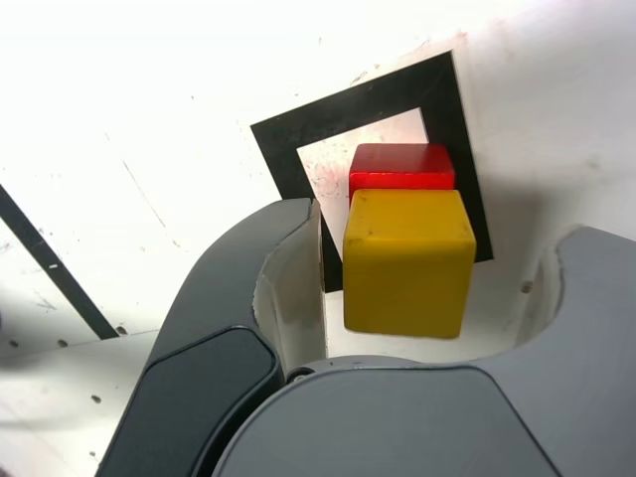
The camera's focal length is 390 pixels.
The estimated distance from the yellow cube @ 409,263 to pixel 380,291 is 14 mm.
The range from the camera to the yellow cube @ 409,263 is 120 mm.
From the lens, pixel 49,427 is about 385 mm away.
distance from pixel 485,271 to pixel 193,172 is roughly 167 mm
The distance between the lens and pixel 505,174 is 181 mm.
Pixel 193,172 is at a depth of 211 mm.
